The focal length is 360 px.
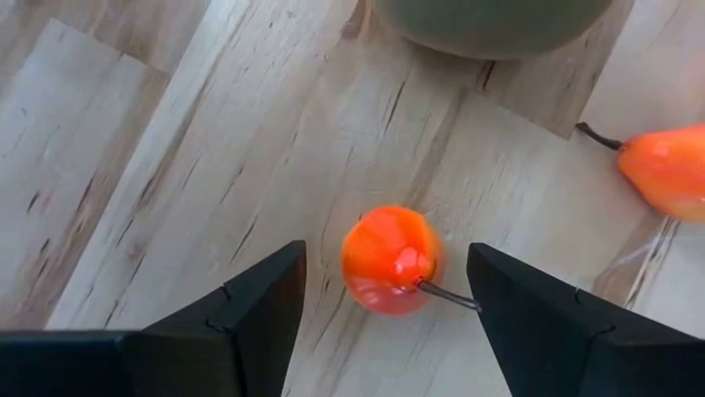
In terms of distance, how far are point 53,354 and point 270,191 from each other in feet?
0.289

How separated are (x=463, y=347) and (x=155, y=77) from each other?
13.9cm

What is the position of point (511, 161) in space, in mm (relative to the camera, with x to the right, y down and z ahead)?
(55, -14, 124)

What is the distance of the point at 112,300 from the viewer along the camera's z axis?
0.118 m

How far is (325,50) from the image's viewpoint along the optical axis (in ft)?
0.397

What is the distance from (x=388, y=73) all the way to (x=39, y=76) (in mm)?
116

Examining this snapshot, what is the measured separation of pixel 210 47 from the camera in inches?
4.70

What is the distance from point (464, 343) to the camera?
0.124 m

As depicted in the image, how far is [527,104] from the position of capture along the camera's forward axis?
0.124 m

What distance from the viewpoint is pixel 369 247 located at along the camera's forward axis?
0.100 metres

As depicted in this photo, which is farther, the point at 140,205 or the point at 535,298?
the point at 140,205

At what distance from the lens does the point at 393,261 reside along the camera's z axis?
9.7cm

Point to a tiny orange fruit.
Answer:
(391, 261)

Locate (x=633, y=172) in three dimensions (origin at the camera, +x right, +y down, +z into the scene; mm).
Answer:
(93, -10, 118)

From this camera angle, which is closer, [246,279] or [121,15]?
[246,279]

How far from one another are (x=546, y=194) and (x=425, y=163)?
44 millimetres

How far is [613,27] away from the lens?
126 mm

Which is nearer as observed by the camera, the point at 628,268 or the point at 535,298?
the point at 535,298
